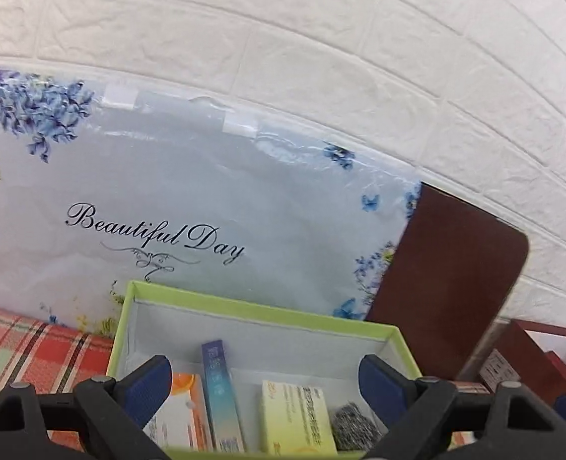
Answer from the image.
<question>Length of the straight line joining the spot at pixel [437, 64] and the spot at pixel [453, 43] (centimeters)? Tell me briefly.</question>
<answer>approx 3.3 cm</answer>
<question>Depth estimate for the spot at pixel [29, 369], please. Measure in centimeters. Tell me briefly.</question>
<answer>Estimated at 27.4 cm.</answer>
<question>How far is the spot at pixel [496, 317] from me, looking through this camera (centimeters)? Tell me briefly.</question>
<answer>49.1 cm.</answer>
